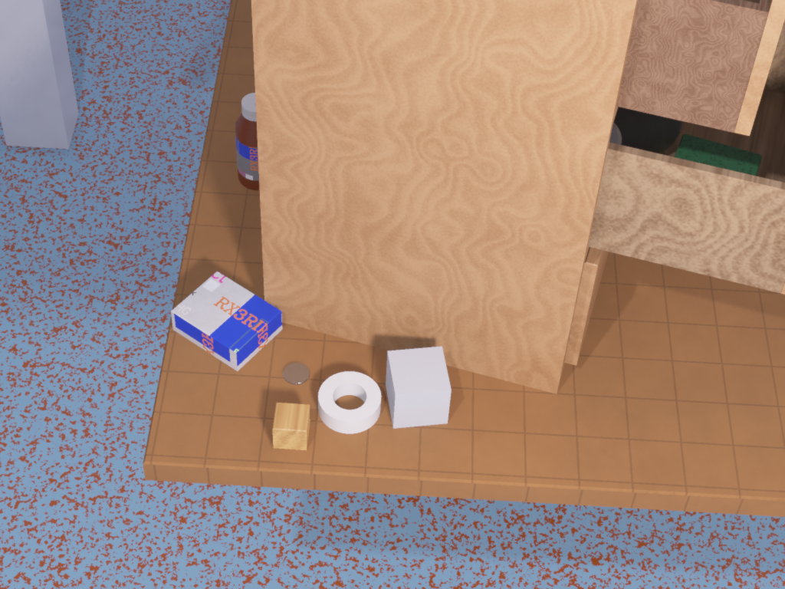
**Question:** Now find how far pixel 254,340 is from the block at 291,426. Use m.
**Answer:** As the crow flies, the block at 291,426 to pixel 254,340 is 0.11m.

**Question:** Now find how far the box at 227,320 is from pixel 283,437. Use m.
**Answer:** As the crow flies, pixel 283,437 to the box at 227,320 is 0.14m.

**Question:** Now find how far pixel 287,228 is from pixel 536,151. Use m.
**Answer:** As the crow flies, pixel 536,151 to pixel 287,228 is 0.27m.

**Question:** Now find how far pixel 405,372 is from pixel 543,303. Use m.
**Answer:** As the crow flies, pixel 543,303 to pixel 405,372 is 0.14m.

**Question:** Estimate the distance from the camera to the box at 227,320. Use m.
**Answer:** The picture puts the box at 227,320 at a depth of 1.40m.

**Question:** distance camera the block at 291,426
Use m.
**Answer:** The camera's distance to the block at 291,426 comes out to 1.32m.

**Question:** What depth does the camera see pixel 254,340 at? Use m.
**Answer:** Looking through the camera, pixel 254,340 is about 1.39m away.

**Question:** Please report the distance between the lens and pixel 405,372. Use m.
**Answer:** The distance between the lens and pixel 405,372 is 1.34m.

